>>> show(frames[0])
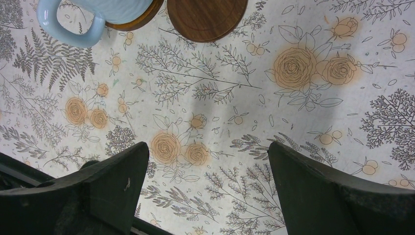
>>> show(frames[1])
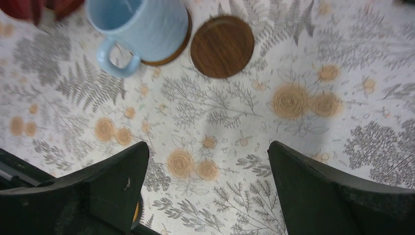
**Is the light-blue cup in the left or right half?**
left

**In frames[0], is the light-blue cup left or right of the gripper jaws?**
left

